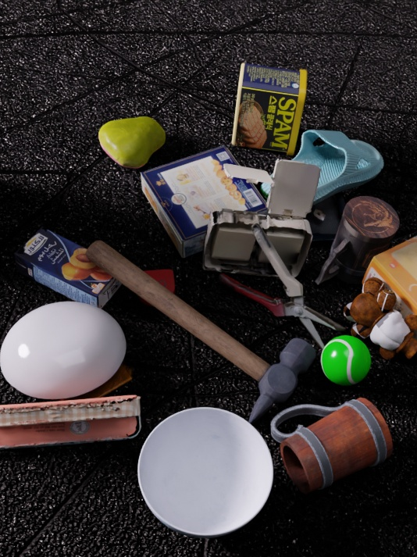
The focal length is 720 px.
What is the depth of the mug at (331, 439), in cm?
85.9
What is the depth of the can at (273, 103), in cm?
116.5
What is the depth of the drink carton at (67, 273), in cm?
95.2
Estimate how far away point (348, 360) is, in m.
0.90
